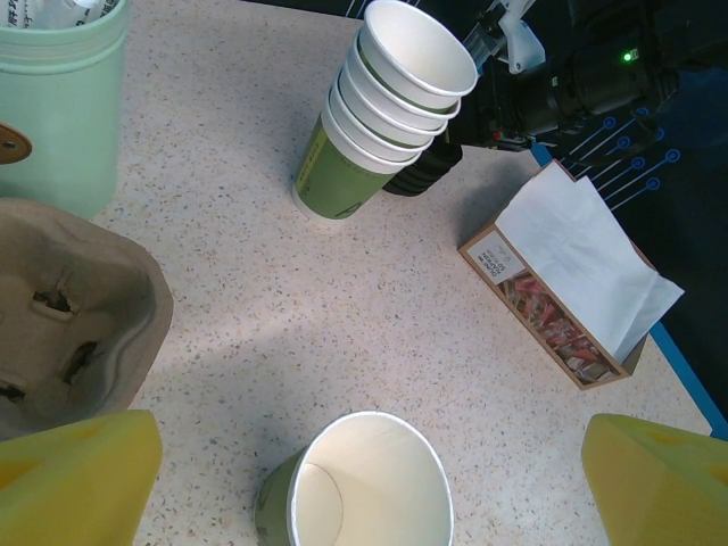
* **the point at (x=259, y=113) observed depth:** 444 millimetres.
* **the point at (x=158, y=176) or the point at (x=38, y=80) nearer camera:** The point at (x=38, y=80).
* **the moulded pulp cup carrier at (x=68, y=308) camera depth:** 229 millimetres.
